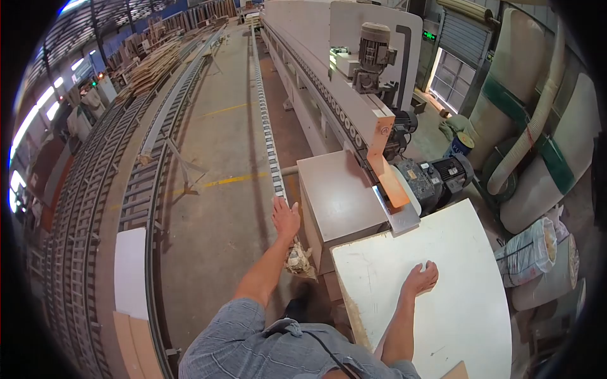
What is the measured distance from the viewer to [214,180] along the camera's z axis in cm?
206.2

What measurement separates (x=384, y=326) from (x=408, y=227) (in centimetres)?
39.1

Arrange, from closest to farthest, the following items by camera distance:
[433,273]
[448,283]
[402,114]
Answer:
[433,273], [448,283], [402,114]

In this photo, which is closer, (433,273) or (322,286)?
(433,273)

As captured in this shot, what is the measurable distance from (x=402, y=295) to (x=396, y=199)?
0.37 m

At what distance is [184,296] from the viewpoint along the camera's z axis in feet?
4.17

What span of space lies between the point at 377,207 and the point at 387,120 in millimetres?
338

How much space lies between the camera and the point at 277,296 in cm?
128.4

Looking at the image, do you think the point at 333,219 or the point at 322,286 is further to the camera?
the point at 322,286

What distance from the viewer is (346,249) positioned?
2.140 feet

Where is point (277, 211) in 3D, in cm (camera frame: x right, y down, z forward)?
(-11.1, 10.9, 68.0)

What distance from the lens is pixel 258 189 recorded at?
189.8cm

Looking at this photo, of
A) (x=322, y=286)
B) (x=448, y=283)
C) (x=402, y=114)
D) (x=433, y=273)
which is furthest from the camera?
(x=322, y=286)

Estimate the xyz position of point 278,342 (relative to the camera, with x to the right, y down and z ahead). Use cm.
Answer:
(-4.8, 25.4, 22.4)

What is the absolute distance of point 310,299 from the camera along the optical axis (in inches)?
49.72

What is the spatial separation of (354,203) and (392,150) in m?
0.44

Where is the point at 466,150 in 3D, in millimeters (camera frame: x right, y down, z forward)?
(2037, -389, 1898)

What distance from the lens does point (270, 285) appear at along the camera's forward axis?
0.43 meters

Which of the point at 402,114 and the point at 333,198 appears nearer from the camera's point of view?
the point at 333,198

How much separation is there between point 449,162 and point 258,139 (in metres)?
2.23

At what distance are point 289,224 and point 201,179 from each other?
192.6 centimetres

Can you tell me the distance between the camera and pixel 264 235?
5.090 ft

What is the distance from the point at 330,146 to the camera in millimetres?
1325
